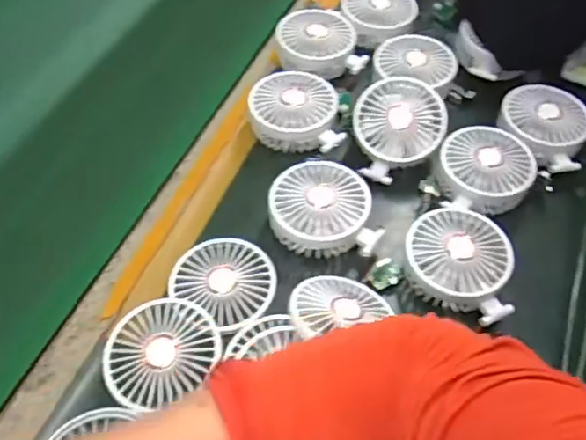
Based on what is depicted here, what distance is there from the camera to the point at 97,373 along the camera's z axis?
0.443 m

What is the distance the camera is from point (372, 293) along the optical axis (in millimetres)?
479

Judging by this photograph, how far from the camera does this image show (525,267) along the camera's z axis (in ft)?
1.642

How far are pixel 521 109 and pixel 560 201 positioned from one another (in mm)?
100

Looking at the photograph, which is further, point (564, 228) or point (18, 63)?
point (18, 63)

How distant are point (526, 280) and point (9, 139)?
1.750 ft

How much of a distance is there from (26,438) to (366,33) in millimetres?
522

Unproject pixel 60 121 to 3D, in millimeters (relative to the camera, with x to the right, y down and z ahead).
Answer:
(-254, -108, 642)

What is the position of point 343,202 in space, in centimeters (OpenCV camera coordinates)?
(4.4, -1.5, 49.5)

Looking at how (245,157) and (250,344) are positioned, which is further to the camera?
(245,157)

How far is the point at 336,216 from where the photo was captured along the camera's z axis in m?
0.488

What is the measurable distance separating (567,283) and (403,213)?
0.515 feet

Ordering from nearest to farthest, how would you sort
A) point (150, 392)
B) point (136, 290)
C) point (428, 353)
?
point (428, 353) < point (150, 392) < point (136, 290)

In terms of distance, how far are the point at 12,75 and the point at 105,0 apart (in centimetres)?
17.7

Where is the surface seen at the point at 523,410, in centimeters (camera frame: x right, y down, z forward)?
(9.7, 8.1, 23.7)

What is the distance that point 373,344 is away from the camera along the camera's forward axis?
0.326 metres

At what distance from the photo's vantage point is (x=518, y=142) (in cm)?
53.1

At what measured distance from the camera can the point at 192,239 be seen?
1.721 ft

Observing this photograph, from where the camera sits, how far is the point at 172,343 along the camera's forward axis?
17.69 inches

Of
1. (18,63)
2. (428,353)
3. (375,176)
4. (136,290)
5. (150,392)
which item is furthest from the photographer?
(18,63)

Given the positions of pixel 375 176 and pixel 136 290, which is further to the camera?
pixel 375 176

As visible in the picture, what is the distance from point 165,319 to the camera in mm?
462

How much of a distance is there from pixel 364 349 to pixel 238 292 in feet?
0.588
